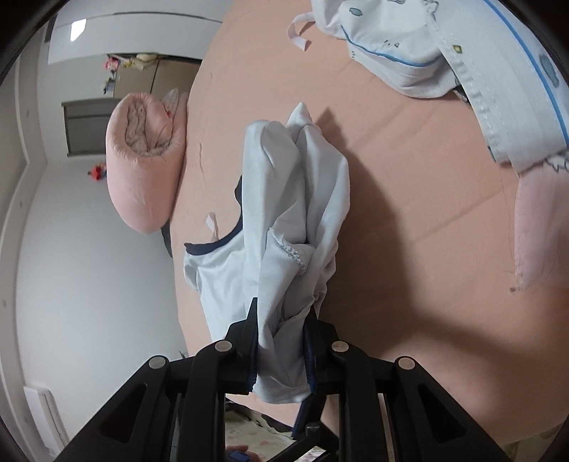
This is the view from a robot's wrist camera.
As the crow flies, the pink bed sheet at (409, 171) to the rolled pink quilt at (142, 160) is 87 cm.
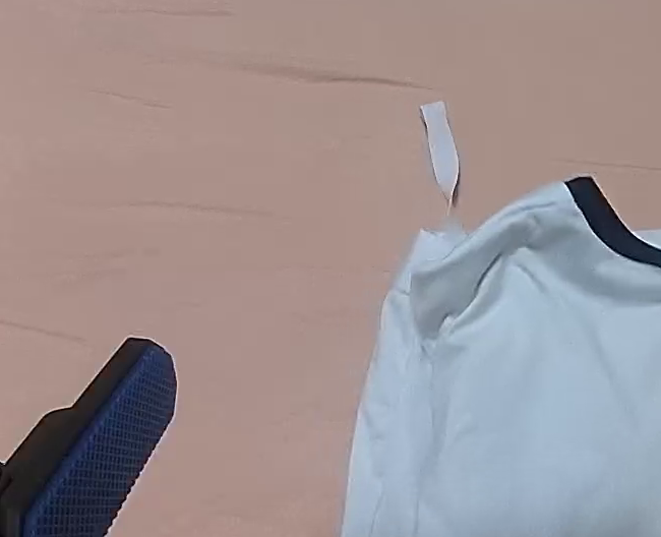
As the crow flies, the surface at (53, 378) to the pink bed at (232, 36) is 28 cm.
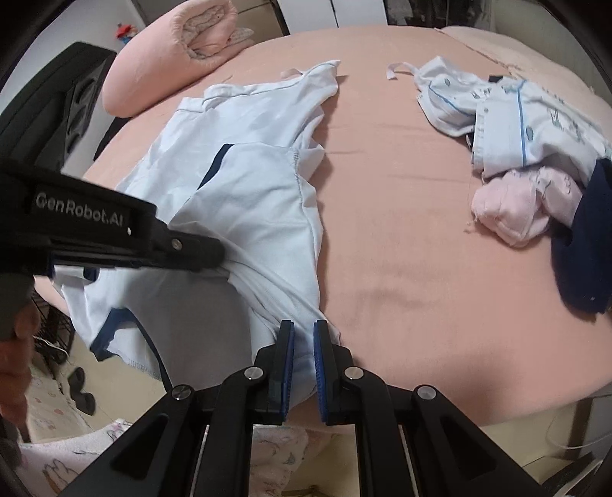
As the crow flies, the surface at (147, 220) to the pink bed at (401, 229) is 14 cm.
